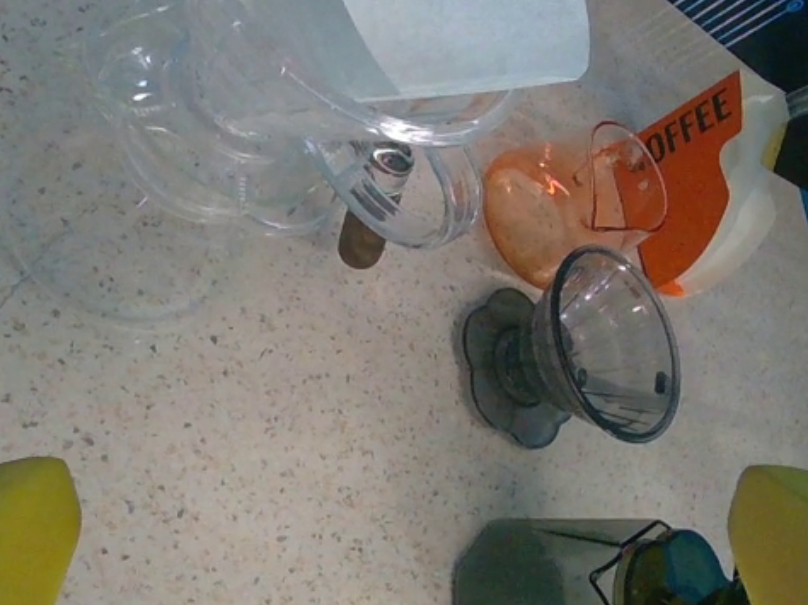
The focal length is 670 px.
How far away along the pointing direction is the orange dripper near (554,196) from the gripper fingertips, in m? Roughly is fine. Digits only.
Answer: 0.39
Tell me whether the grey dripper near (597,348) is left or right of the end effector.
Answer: right
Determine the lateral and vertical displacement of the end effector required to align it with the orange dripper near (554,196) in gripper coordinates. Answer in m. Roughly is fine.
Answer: right 0.11; down 0.11
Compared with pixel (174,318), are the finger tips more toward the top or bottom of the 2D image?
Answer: bottom
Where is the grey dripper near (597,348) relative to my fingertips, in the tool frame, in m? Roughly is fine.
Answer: right 0.12; down 0.16; forward 0.26
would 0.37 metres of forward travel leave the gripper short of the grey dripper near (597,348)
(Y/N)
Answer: N
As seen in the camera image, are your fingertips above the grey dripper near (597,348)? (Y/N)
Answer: N
